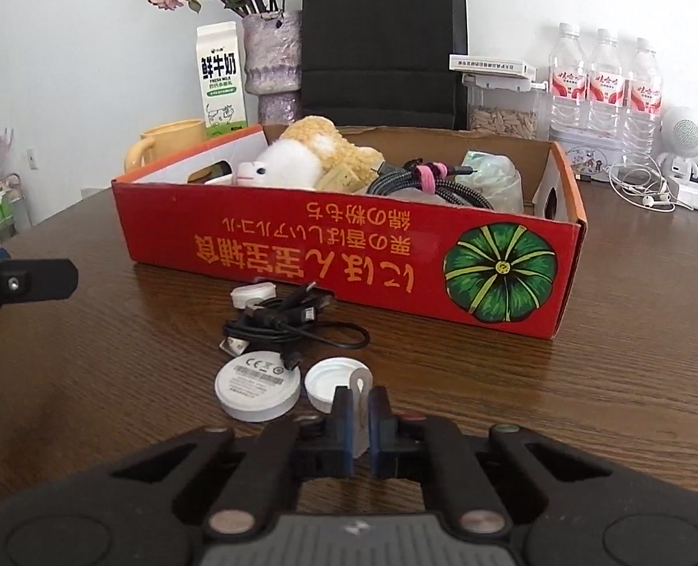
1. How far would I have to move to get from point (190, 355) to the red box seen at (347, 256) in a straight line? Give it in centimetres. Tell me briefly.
distance from point (190, 355) to the red box seen at (347, 256) is roughly 10.5 centimeters
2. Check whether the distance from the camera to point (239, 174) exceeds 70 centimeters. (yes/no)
No
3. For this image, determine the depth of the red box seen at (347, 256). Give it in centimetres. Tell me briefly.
The camera is separated from the red box seen at (347, 256) by 24.1 centimeters.
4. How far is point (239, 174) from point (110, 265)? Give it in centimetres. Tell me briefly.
The real-world distance between point (239, 174) and point (110, 265) is approximately 14.9 centimeters.
